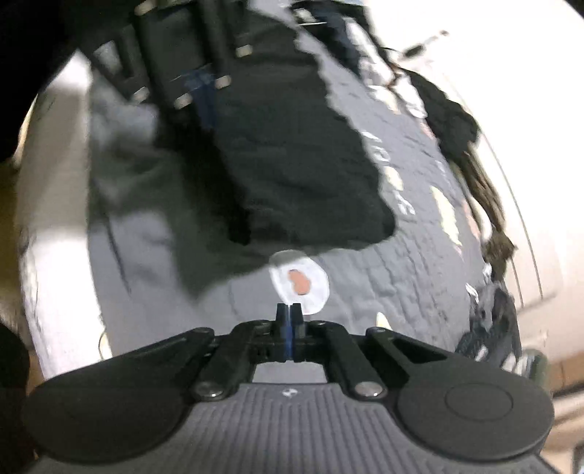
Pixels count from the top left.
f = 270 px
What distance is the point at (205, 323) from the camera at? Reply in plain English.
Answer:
Close to 7.2 in.
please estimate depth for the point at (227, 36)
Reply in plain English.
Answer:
4.7 in from the camera.
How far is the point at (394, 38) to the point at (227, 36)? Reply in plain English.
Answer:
It's about 93.2 in.
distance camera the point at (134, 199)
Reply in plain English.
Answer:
Maybe 6.8 in.
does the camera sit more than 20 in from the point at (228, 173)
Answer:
nope
